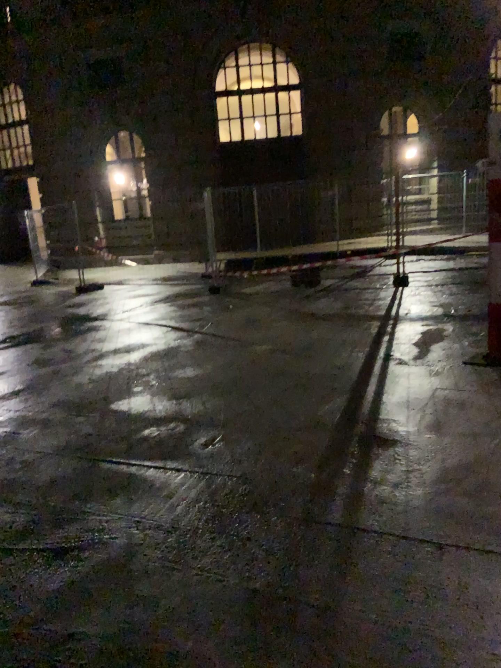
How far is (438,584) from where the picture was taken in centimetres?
201

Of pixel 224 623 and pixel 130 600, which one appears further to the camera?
pixel 130 600

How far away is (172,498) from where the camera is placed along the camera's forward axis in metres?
2.76

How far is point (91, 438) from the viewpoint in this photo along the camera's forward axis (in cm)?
362

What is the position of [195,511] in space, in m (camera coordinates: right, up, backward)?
(-0.25, -0.87, -2.63)

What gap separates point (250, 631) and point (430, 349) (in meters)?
3.58

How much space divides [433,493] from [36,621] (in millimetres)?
1796

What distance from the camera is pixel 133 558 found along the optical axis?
2.31 meters

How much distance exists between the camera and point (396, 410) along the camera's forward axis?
148 inches

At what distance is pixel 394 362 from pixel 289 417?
137cm

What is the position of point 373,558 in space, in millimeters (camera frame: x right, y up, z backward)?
(489, -915, -2197)

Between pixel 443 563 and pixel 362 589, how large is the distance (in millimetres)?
356

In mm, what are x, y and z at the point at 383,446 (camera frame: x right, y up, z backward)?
(786, -700, -3256)

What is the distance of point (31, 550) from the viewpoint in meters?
2.41

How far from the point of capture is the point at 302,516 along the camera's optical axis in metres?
2.53

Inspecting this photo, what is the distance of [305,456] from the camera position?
3.19 metres

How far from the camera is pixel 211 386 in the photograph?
181 inches

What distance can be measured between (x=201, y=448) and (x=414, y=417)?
1410 millimetres

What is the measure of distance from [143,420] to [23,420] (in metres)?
0.90
